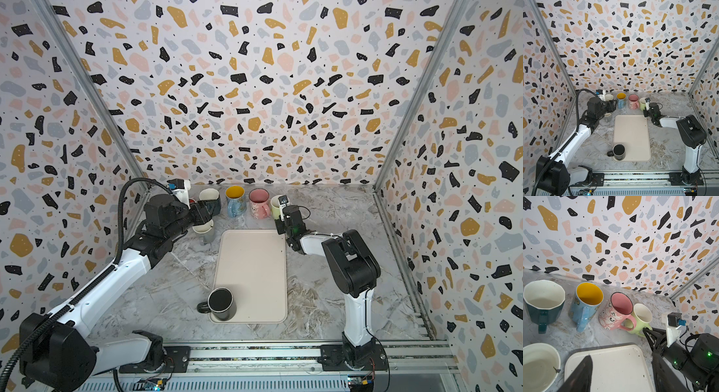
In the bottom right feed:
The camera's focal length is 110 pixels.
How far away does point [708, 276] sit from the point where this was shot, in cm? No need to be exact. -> around 71 centimeters
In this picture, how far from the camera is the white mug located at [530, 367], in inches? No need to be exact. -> around 10 inches
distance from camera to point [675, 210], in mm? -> around 412 millimeters
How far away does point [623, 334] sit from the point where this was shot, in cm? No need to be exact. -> around 44 centimeters
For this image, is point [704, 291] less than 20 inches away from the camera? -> no
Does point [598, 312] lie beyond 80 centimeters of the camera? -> no
